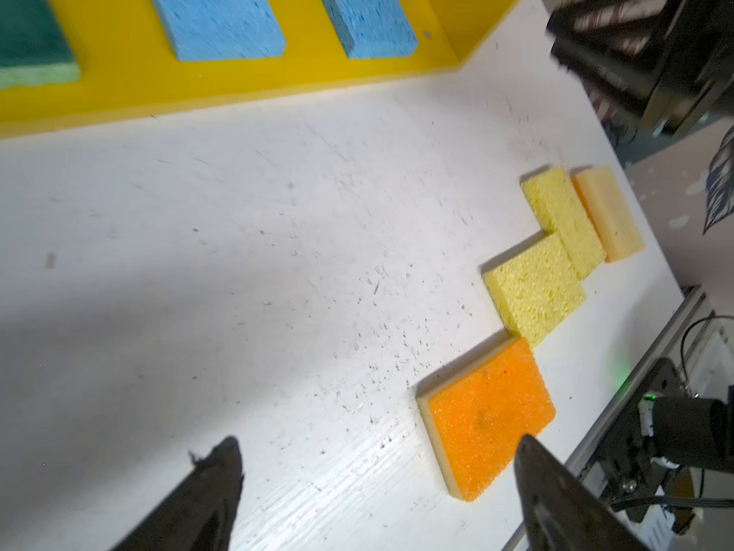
Suppose a haze effect is added that grows stronger toward the top of the picture; which of the blue sponge near 215,13 or the orange sponge near 490,404 looks hazier? Return JSON. Answer: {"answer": "the blue sponge"}
Shifting the gripper to the camera's left: is that moving closer to the blue sponge near 215,13? Return JSON. Answer: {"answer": "yes"}
If y grows downward from the top of the photo, does the orange sponge near 490,404 have a smaller y than the blue sponge near 215,13? Return JSON. Answer: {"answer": "no"}
If x-coordinates increased from the right edge toward the left edge, would the orange sponge near 490,404 have a higher x-coordinate than the blue sponge near 215,13? Return JSON. Answer: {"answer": "no"}
